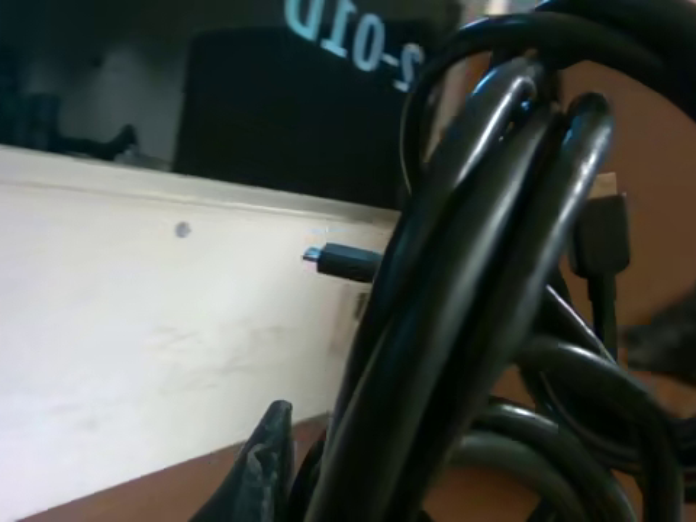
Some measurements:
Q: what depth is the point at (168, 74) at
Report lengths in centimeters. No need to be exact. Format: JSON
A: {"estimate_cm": 54}
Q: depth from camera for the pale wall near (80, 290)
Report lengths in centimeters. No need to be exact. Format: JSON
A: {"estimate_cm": 48}
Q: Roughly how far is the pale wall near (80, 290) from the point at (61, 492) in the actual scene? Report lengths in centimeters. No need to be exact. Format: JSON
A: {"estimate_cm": 25}
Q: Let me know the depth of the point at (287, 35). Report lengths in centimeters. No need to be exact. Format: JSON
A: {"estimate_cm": 65}
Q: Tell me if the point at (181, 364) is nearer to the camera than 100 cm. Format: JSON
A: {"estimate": true}
